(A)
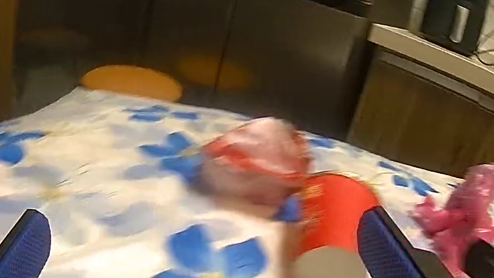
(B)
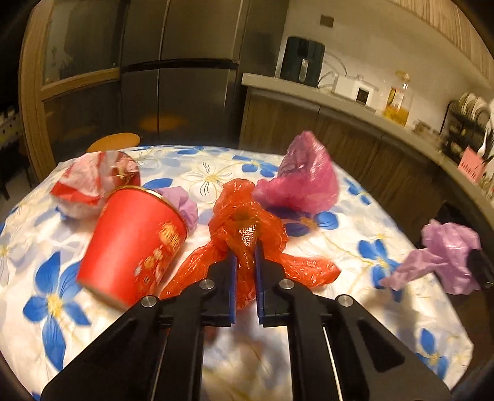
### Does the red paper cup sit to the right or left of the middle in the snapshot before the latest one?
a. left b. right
b.

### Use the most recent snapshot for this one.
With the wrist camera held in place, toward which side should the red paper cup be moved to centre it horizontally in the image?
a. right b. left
a.

